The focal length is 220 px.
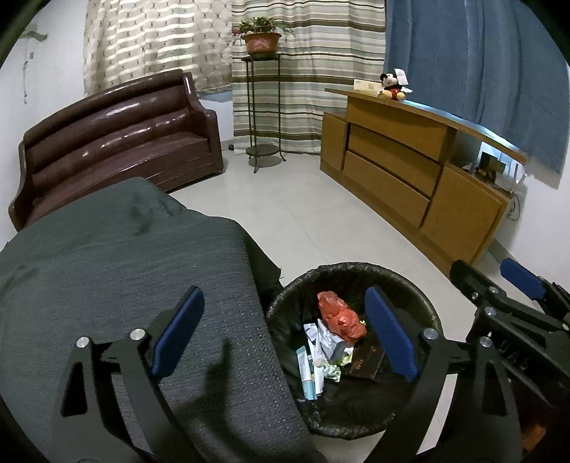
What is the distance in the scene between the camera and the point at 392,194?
1051 mm

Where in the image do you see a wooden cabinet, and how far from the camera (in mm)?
[410, 167], 880 mm

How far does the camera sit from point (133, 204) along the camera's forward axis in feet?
1.026

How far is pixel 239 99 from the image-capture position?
1.731 metres

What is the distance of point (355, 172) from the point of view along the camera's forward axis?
127.9cm

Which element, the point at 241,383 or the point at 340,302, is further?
the point at 340,302

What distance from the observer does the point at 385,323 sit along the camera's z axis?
8.7 centimetres

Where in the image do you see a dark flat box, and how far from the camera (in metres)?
(367, 362), 0.261 metres

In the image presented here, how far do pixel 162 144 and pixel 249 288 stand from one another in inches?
66.20

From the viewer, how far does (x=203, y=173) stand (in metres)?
1.537

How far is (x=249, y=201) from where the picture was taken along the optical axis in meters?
1.353

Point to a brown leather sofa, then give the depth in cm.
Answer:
(118,142), 127.5 cm

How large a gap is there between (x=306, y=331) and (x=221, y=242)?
204 mm

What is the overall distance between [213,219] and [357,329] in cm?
24.7

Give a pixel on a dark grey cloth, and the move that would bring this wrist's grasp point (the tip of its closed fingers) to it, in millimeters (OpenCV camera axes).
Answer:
(107, 267), offset (-190, 5, 45)

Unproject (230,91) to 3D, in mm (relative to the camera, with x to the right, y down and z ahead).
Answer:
(-513, -1314, 1733)

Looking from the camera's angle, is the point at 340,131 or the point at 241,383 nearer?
the point at 241,383

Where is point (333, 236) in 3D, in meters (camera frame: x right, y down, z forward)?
(0.244, 0.028, 1.084)

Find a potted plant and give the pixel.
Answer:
[262,39]

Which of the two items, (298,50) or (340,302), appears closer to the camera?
(340,302)

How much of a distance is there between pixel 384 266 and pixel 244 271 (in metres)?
0.892

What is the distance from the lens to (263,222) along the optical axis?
1.181 meters

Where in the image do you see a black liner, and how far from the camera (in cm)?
(424, 306), 23.9 cm
